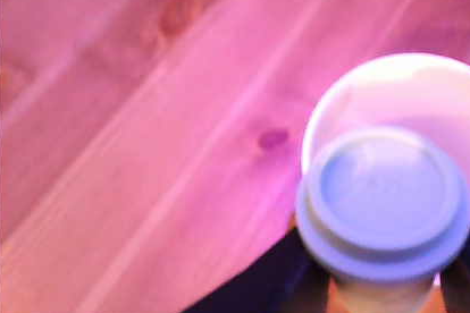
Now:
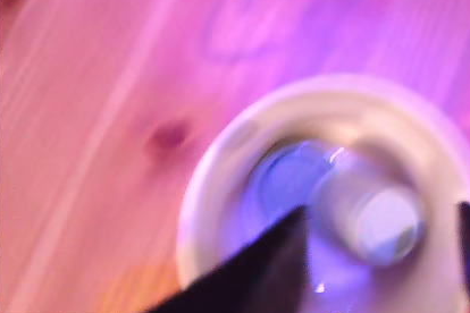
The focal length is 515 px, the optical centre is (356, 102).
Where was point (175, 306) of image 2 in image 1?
on the gripper
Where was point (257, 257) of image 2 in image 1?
on the gripper
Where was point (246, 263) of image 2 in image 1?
on the gripper
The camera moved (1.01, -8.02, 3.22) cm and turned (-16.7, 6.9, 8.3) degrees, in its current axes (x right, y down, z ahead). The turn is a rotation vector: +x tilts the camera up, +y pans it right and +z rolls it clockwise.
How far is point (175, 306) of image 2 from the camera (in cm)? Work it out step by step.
In image 1: it moves with the camera, so can't triangulate
Estimated depth: about 8.5 cm
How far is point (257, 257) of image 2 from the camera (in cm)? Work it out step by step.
In image 1: it moves with the camera, so can't triangulate
Estimated depth: about 10.2 cm
